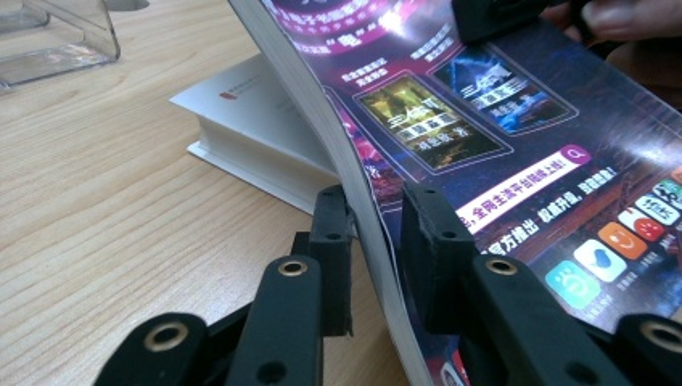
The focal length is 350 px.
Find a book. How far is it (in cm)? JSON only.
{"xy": [259, 140], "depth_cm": 15.8}
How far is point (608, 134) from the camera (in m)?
0.16
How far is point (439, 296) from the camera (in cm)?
7.8
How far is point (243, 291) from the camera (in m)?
0.14
